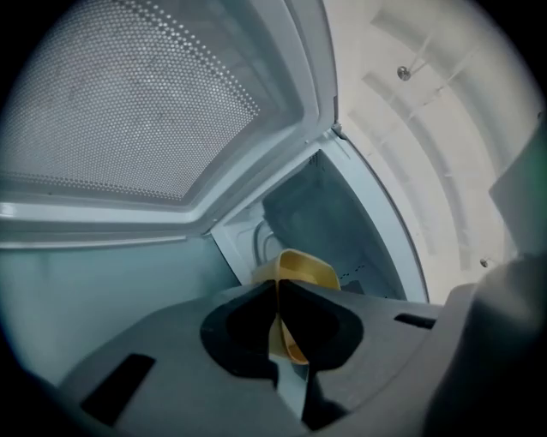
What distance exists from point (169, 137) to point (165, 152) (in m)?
0.01

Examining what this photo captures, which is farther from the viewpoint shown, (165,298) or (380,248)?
(380,248)

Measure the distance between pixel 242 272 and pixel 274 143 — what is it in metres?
0.18

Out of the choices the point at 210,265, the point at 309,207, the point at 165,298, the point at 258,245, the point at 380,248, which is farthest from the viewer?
the point at 309,207

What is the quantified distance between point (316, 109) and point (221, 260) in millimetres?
243

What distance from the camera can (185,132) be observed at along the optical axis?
6.6 centimetres

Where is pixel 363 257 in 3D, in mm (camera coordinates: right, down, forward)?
(267, 118, 334)

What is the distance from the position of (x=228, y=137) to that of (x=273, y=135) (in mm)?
38

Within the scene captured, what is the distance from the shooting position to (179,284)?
134 millimetres

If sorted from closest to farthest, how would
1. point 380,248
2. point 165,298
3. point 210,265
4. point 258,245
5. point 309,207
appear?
point 165,298, point 380,248, point 210,265, point 258,245, point 309,207

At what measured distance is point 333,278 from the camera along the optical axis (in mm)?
190

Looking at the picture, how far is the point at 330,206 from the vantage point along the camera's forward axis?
357 millimetres

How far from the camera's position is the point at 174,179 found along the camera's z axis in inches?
3.71

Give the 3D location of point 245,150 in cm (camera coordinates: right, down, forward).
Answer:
(-2.5, -6.2, 10.8)

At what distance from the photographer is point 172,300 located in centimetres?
11.6

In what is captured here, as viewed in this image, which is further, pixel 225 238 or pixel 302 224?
pixel 302 224

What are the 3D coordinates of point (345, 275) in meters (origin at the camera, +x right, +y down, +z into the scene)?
(0.217, 0.175, 0.347)

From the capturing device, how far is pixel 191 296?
138mm

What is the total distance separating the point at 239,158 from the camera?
11.2 centimetres

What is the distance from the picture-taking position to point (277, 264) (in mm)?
116

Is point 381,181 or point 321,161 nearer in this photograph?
point 381,181

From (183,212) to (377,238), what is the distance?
0.768 ft

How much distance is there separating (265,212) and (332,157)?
0.713 ft
